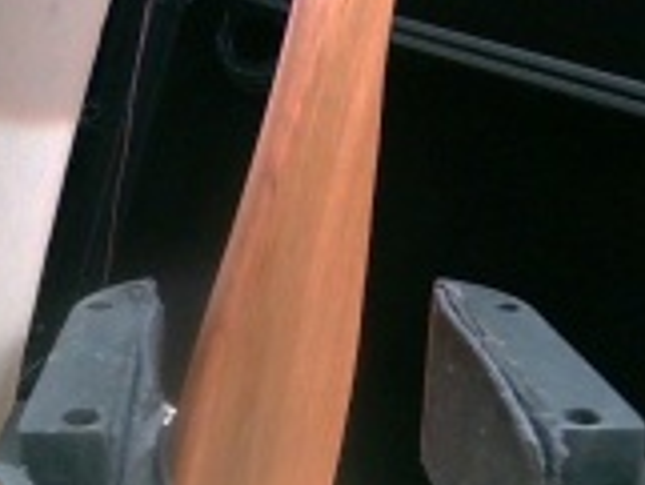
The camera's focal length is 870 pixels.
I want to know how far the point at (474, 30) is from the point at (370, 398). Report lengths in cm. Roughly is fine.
~56 centimeters.
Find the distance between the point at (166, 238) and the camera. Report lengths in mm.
~1528 millimeters.
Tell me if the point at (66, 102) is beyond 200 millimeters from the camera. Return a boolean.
False
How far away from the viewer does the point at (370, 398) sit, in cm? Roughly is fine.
~136 centimeters.
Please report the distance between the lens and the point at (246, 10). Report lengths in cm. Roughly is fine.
~143 centimeters.
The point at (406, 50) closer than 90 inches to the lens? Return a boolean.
True
